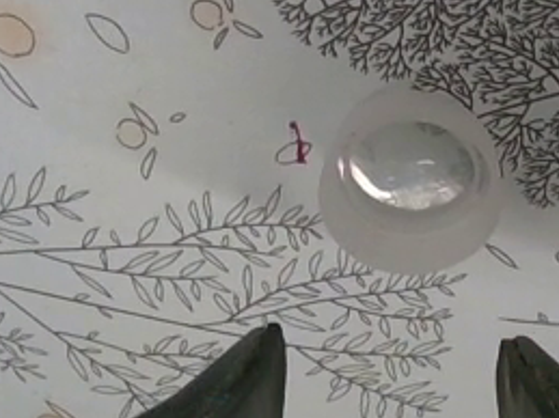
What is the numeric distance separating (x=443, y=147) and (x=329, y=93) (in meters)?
0.023

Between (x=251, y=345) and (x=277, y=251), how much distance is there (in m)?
0.039

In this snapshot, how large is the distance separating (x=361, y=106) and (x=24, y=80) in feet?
0.201

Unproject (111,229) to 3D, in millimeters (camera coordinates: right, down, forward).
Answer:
(-33, 4, 177)

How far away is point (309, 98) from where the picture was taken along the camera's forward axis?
0.155 meters

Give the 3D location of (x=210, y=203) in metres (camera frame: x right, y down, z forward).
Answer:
(-0.013, -0.001, 0.170)

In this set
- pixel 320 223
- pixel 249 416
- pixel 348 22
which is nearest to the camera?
pixel 249 416

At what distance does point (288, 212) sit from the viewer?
0.551ft

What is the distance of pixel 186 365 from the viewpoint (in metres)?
0.193

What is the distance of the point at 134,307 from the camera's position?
186 mm

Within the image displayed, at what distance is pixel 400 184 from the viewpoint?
0.161m

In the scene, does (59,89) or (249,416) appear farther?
(59,89)

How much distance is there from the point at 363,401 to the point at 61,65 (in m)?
0.096

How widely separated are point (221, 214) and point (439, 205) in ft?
0.141

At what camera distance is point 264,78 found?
155mm

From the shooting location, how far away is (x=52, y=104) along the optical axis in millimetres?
164

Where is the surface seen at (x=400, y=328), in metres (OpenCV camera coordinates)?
(0.026, 0.026, 0.179)

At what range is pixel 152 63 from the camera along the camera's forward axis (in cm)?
15.7

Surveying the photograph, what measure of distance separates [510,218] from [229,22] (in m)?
0.064

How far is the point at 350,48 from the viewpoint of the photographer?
149 mm

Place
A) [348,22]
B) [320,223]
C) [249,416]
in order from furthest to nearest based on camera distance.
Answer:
[320,223]
[348,22]
[249,416]
